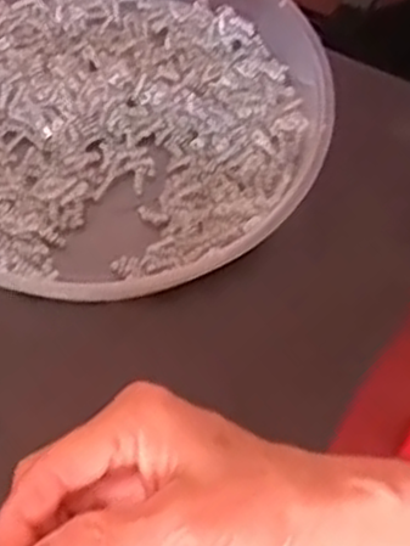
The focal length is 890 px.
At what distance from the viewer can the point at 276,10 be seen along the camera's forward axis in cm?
48.4

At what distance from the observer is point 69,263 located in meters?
0.429

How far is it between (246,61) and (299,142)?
65 millimetres

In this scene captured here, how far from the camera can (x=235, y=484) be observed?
0.305 metres

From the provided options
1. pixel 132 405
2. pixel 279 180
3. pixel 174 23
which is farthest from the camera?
pixel 174 23

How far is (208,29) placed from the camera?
1.633ft

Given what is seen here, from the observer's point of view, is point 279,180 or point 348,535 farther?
point 279,180

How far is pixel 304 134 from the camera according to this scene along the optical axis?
456mm

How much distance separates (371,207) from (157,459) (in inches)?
7.91

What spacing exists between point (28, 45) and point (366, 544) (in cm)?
32.2

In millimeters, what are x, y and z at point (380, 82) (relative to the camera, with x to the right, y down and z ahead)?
(94, -103, 479)

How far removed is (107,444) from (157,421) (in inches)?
0.75

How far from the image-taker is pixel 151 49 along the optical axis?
497 millimetres

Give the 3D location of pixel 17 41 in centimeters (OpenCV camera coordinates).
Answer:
(-10.7, -13.2, 49.6)

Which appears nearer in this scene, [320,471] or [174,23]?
[320,471]

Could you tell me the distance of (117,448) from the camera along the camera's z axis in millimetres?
313

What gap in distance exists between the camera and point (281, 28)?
48.3 centimetres

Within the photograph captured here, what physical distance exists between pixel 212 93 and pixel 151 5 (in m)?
0.078

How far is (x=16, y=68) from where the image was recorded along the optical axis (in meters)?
0.477

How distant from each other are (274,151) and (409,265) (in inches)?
3.55

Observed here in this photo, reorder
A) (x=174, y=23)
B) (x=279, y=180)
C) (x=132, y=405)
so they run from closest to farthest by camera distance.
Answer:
(x=132, y=405) < (x=279, y=180) < (x=174, y=23)

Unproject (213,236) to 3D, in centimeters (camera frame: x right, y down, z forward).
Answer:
(0.4, -1.8, 42.3)
